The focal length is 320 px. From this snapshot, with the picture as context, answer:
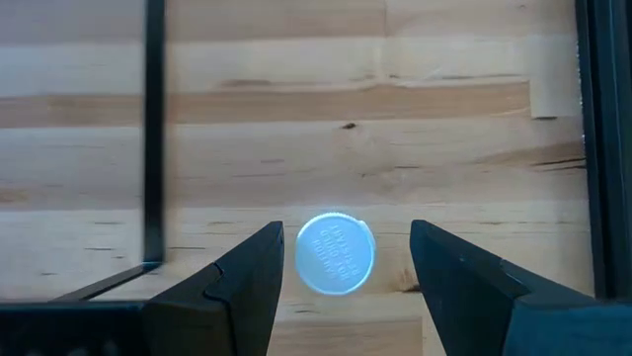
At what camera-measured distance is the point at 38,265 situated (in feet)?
0.537

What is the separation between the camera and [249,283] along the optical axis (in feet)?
0.217

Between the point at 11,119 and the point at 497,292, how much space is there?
232 mm

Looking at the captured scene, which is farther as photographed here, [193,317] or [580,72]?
[580,72]

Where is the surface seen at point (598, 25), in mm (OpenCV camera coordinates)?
(139, -77, 160)

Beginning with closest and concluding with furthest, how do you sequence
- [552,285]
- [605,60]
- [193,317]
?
[193,317] < [552,285] < [605,60]

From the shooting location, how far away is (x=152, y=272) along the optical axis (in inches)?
6.46

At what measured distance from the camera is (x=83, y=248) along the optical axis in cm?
16.4

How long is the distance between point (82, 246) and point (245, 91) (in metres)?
0.117

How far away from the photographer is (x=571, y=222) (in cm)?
16.6

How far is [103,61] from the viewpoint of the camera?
170 millimetres

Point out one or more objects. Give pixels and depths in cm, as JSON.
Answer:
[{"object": "white-capped bottle", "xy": [336, 253], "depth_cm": 10.3}]

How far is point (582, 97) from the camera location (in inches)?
6.65

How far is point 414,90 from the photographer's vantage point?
171mm

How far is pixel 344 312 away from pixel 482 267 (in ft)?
0.354

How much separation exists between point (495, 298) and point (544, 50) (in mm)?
166

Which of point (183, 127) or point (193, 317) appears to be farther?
point (183, 127)

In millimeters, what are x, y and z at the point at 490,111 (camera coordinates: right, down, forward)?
(90, -36, 171)
